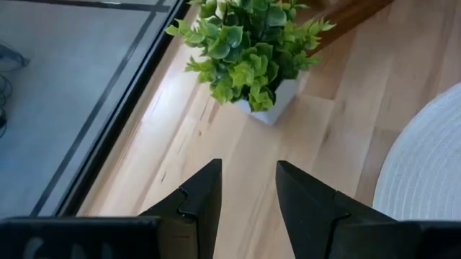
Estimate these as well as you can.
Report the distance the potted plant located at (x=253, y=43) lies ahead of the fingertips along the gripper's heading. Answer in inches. Something like 3.7 in.
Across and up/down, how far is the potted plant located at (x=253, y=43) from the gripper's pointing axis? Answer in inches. Move 0.2 in to the right and 2.3 in up.
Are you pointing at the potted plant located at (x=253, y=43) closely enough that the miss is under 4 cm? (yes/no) No.
